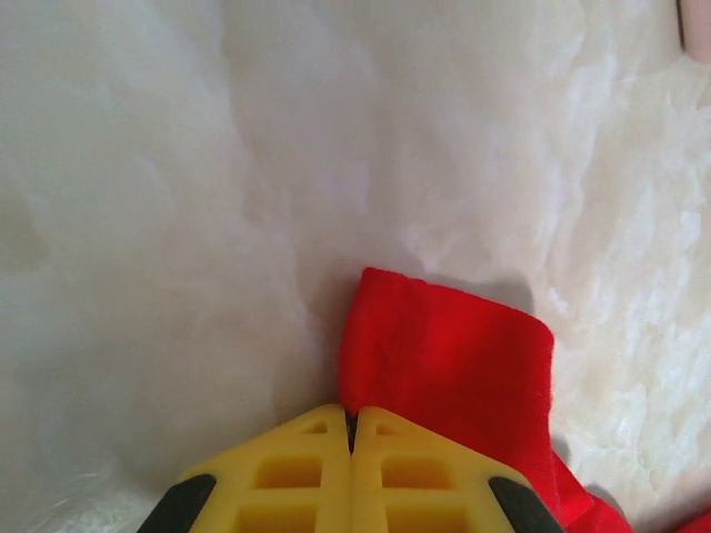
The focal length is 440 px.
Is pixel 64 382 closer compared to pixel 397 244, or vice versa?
pixel 64 382

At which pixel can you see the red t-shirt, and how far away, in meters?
[456,355], 0.109 meters

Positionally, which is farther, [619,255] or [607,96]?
[619,255]

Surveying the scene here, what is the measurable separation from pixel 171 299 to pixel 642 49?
0.148 metres

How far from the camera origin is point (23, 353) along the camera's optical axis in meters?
0.064

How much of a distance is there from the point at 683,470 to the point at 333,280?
0.260 m

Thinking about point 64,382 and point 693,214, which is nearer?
point 64,382

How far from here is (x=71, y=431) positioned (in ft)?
0.230

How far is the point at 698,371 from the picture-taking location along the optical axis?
21.4cm

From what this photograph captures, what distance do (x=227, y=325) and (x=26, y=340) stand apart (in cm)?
3.0

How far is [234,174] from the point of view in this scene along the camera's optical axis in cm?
7.5

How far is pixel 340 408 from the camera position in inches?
3.51

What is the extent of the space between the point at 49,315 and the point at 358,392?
0.192ft

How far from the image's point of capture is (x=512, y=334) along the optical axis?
11.4 centimetres

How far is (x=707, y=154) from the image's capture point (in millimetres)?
166

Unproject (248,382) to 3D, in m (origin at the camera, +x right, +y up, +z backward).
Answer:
(-0.019, -0.022, -0.085)

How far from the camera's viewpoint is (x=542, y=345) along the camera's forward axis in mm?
117

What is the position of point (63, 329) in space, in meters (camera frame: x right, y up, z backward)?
(-0.044, -0.009, -0.066)
